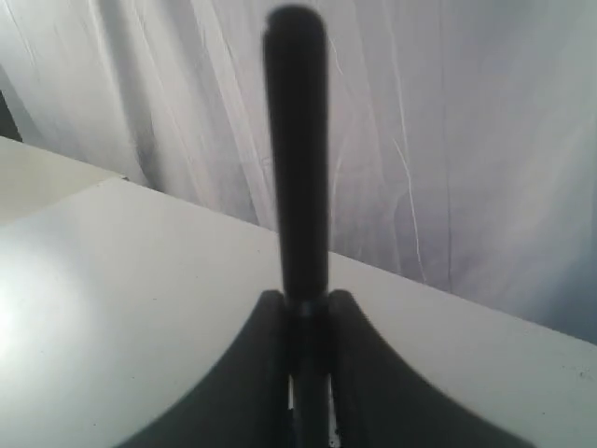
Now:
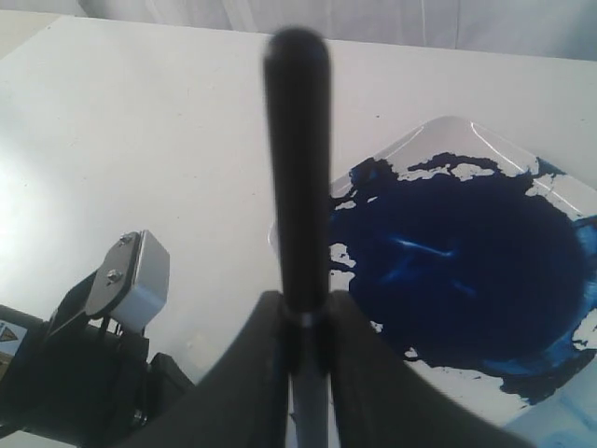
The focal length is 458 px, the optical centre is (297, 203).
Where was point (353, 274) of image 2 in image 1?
out of view
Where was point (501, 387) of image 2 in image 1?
out of view
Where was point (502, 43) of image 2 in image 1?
[484, 278]
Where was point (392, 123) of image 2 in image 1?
hidden
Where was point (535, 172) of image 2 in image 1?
out of view
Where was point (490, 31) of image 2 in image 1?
[472, 264]
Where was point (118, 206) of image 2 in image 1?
[47, 389]
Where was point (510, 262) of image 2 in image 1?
out of view
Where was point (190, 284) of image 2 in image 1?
out of view
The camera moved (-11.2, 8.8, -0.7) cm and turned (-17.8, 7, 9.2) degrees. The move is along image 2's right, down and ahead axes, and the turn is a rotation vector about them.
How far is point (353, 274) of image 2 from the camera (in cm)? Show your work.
In image 1: out of view, so can't triangulate
Depth by eye ≈ 39.1 cm
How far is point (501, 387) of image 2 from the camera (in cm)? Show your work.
In image 1: out of view, so can't triangulate
Depth by eye ≈ 30.5 cm
